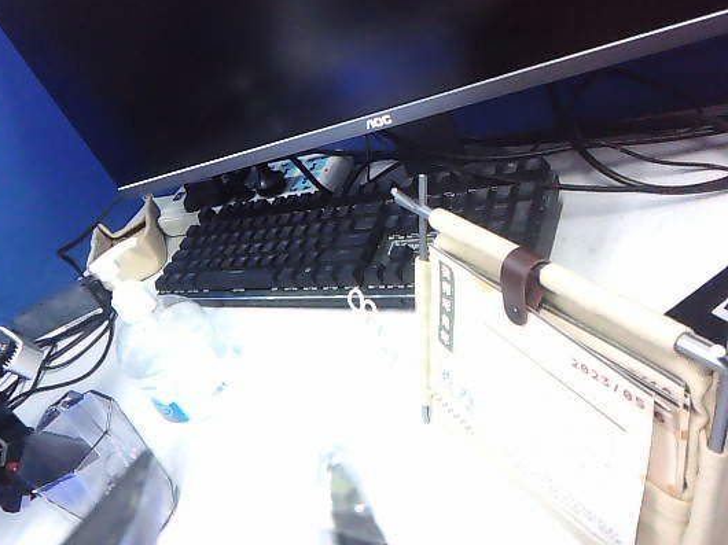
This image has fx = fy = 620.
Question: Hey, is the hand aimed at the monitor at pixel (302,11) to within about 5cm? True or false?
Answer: True.

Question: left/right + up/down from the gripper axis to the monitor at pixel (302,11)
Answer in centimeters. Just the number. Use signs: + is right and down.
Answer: 0.5, 4.0

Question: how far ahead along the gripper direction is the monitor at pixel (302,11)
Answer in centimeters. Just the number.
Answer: 43.9

